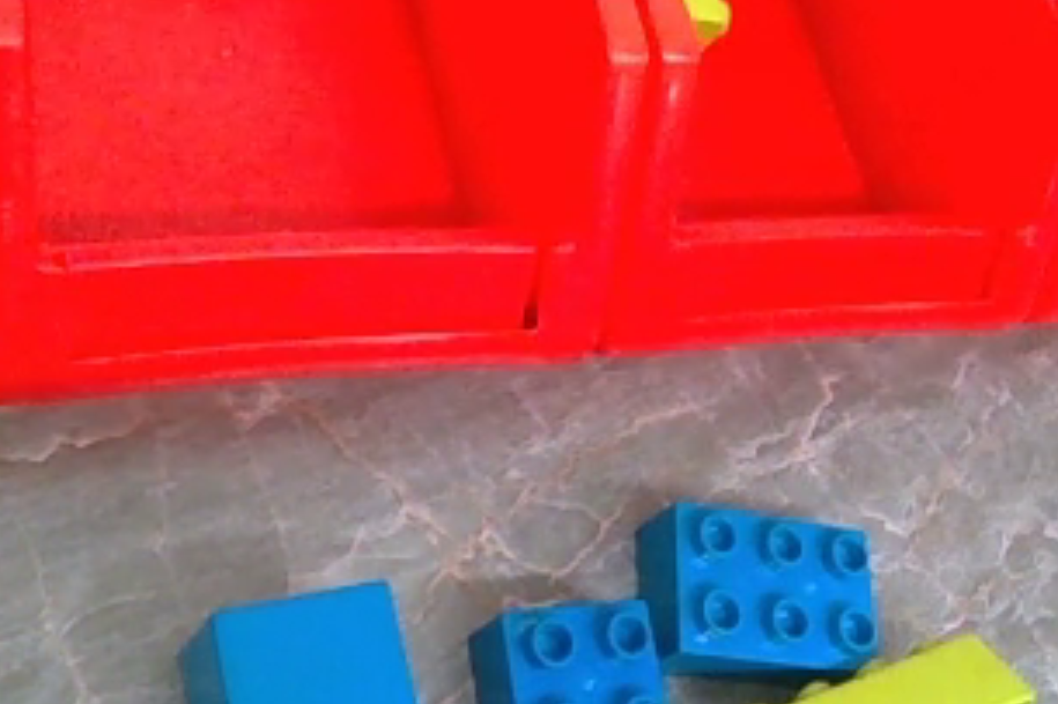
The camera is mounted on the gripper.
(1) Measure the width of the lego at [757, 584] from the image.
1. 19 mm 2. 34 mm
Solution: 2. 34 mm
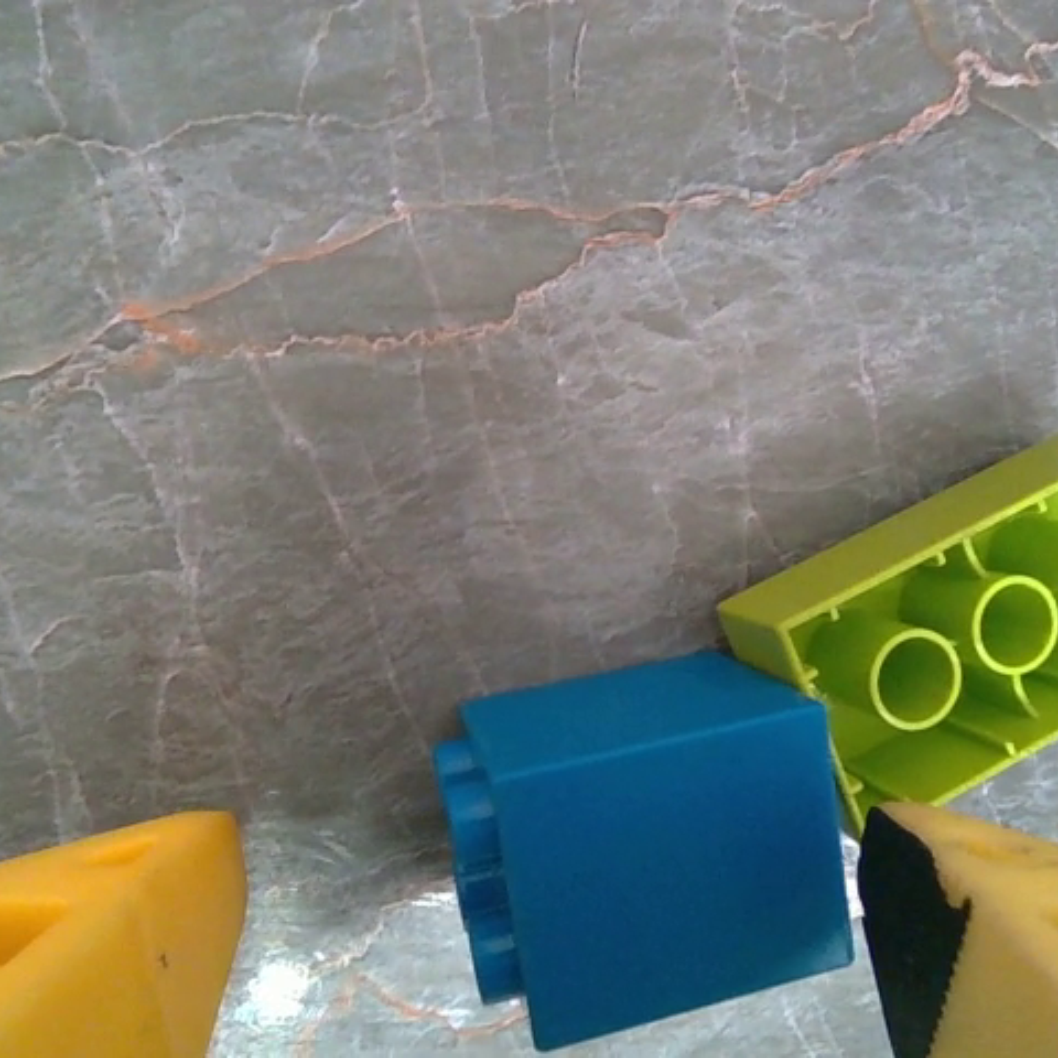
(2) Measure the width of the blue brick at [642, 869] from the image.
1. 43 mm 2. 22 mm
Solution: 1. 43 mm
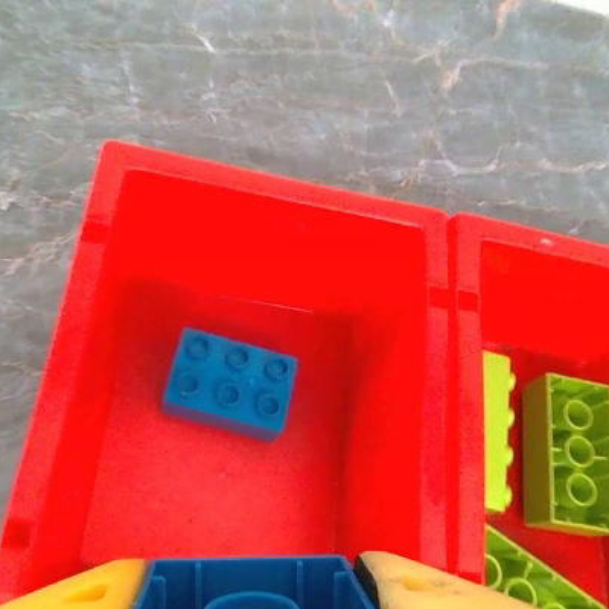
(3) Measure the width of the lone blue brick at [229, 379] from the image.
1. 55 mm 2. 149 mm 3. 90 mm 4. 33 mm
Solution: 4. 33 mm
